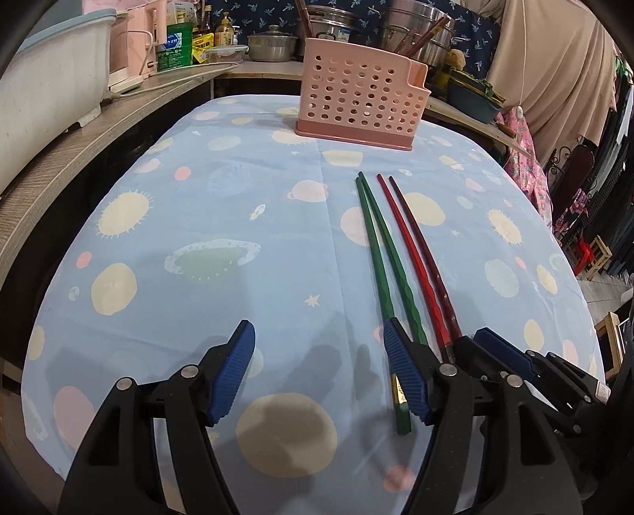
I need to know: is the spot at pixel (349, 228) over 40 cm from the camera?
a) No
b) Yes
a
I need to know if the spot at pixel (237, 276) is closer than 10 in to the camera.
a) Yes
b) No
a
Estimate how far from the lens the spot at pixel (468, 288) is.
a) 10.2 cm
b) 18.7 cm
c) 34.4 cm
b
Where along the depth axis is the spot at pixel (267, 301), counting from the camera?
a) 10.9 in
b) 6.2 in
b
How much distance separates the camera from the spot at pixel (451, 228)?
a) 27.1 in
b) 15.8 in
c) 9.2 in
c
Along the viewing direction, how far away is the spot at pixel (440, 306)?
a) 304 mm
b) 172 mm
b
